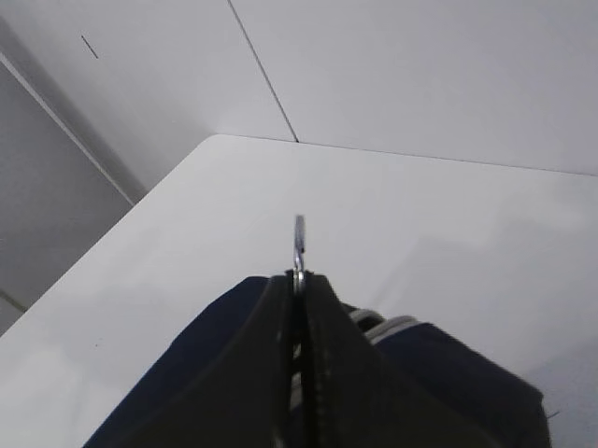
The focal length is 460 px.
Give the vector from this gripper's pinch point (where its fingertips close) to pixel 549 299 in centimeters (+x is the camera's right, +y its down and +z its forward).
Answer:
(19.9, 4.8, 24.6)

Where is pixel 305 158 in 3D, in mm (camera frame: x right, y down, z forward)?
(6, -69, 644)

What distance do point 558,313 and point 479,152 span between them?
0.637 feet

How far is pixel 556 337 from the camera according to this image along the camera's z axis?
1.131 feet

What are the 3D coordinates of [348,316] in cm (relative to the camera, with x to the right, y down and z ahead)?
(1.0, 2.2, 9.4)

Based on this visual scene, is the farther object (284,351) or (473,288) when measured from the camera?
(473,288)

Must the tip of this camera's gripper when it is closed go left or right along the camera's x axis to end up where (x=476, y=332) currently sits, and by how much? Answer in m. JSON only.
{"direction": "right", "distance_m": 0.142}

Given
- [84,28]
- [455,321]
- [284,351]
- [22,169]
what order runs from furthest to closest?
[22,169]
[84,28]
[455,321]
[284,351]

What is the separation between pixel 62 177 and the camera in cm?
120.0

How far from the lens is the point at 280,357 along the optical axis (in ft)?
0.261

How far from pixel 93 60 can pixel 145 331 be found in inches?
23.81

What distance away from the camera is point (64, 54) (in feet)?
3.124

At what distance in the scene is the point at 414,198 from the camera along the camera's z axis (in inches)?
19.86

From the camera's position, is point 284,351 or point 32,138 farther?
point 32,138

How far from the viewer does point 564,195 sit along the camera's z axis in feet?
1.415

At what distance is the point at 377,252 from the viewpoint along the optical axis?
471 mm

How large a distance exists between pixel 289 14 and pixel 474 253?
0.320m

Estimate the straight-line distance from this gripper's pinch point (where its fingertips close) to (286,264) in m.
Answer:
0.390

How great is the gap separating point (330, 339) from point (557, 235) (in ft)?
1.273

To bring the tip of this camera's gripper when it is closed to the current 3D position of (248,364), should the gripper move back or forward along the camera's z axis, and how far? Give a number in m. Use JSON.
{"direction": "back", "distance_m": 0.044}

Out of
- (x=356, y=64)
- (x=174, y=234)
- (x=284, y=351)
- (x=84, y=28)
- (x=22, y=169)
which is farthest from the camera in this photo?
(x=22, y=169)

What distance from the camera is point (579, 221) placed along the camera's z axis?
40.6 cm

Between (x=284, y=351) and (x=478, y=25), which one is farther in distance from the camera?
(x=478, y=25)

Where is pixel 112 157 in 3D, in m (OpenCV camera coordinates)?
(-0.503, -0.134, 1.232)

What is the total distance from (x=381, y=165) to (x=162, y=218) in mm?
332

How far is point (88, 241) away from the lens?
4.133 ft

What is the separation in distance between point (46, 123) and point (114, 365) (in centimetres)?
89.0
